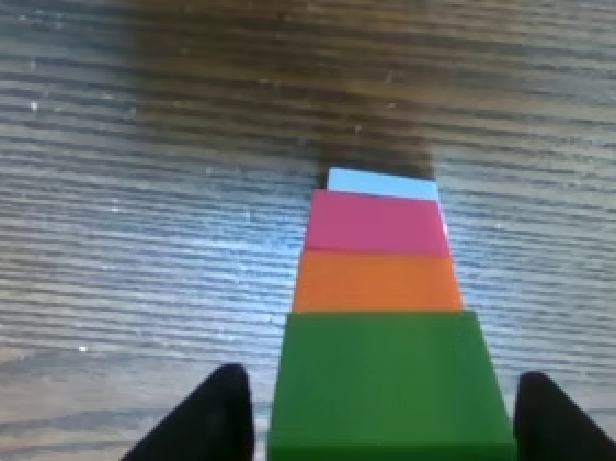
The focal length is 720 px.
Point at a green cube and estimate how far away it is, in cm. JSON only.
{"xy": [389, 429], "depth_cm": 7.9}
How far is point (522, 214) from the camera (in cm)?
17.8
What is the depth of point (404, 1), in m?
0.16
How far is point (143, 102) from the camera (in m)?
0.17
